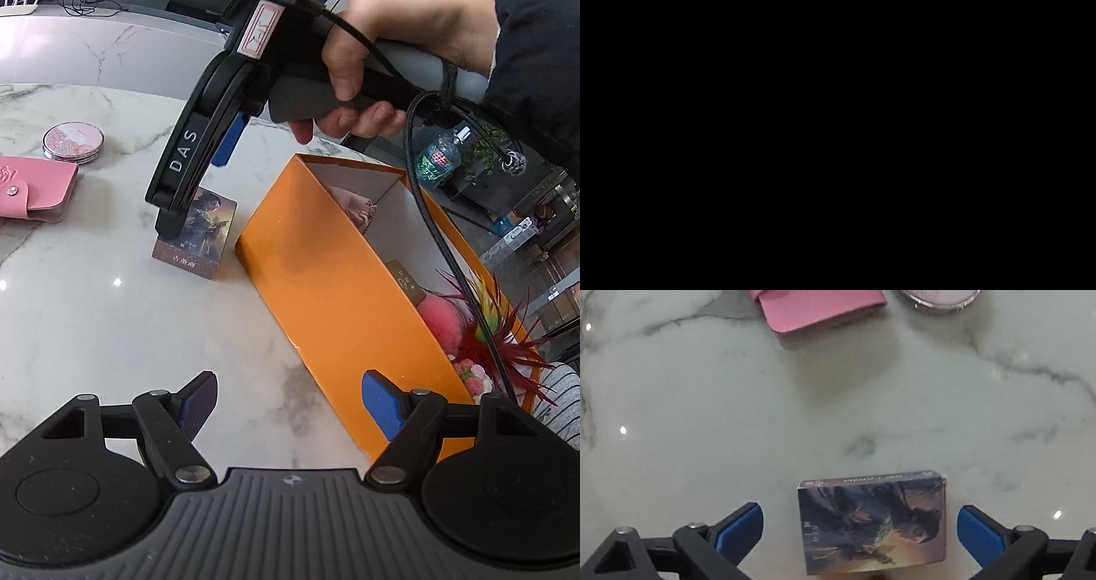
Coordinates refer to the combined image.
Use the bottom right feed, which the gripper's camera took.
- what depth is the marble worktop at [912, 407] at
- Looks like 20.1 cm.
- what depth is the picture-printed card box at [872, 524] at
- Looks like 16.3 cm.
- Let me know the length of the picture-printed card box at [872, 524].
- About 7.6 cm, I think.
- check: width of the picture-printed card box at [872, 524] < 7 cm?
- Yes.
